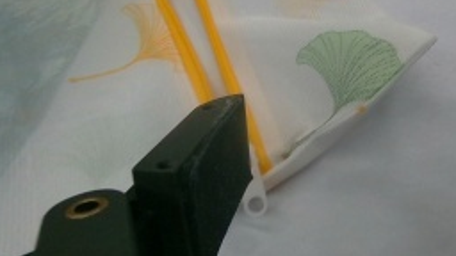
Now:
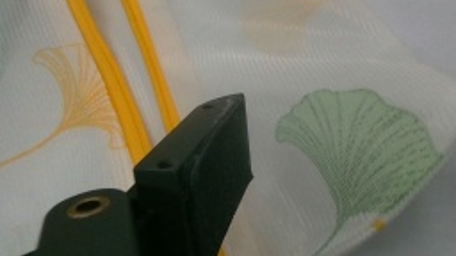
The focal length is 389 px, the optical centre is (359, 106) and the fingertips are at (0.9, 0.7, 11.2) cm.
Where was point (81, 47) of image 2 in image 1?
[154, 6]
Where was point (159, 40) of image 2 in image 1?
[214, 6]
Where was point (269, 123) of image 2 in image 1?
[292, 58]
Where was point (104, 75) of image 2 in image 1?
[169, 27]
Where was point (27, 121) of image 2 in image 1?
[114, 52]
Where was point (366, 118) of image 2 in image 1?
[358, 45]
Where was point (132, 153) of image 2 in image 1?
[191, 77]
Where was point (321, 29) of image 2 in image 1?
[332, 4]
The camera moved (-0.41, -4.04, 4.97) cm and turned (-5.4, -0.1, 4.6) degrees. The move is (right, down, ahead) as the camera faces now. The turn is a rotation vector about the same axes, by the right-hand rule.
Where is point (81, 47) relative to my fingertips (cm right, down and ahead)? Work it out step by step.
Match in image 1: (154, 6)
Lens distortion: small
Without the rotation = (154, 6) rotated by (5.4, 0.1, -4.6) degrees = (140, -17)
Disparity in y = -17 - 47 = -64 px
Pixels from centre = -17 - 106 = -123 px
Depth = (focal length * move down - pixels from centre * move ahead) / disparity = (389 * (-4.04) - (-123) * 4.97) / (-64) = (-1571.56 - (-611.31)) / (-64) = -960.25 / (-64) = 15.0 cm
Right of the camera ≈ -10.9 cm
Down from the camera ≈ -2.3 cm
Offset = (right, down, depth) - fingertips = (-10.9, -2.3, 15.0) - (0.9, 0.7, 11.2) = (-11.8, -3.0, 3.8) cm
Between the fingers? no
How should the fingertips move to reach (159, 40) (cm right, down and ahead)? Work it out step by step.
Match in image 1: (214, 6)
Lens distortion: small
Without the rotation = (214, 6) rotated by (5.4, 0.1, -4.6) degrees = (201, -22)
Disparity in y = -22 - 40 = -62 px
Pixels from centre = -22 - 106 = -128 px
Depth = (focal length * move down - pixels from centre * move ahead) / disparity = (389 * (-4.04) - (-128) * 4.97) / (-62) = (-1571.56 - (-636.16)) / (-62) = -935.4 / (-62) = 15.1 cm
Right of the camera = (x - centre x) * depth / focal length = (159 - 359) * 15.1 / 389 = -7.8 cm
Down from the camera = (y - centre y) * depth / focal length = (40 - 106) * 15.1 / 389 = -2.6 cm
Offset = (right, down, depth) - fingertips = (-7.8, -2.6, 15.1) - (0.9, 0.7, 11.2) = (-8.7, -3.3, 3.9) cm
Between the fingers? no
